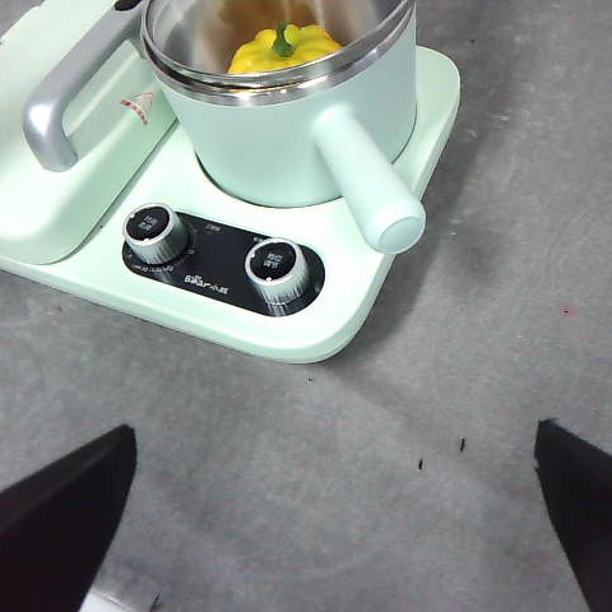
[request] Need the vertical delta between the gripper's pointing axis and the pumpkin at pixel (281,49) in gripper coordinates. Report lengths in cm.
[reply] 9.0 centimetres up
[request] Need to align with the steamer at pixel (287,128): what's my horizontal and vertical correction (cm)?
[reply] 2.6 centimetres to the left and 4.9 centimetres up
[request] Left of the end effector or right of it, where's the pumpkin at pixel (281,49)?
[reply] left
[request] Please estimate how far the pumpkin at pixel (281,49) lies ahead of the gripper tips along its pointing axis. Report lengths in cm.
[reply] 28.6 centimetres
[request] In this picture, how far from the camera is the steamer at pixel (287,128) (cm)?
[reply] 30.4 centimetres
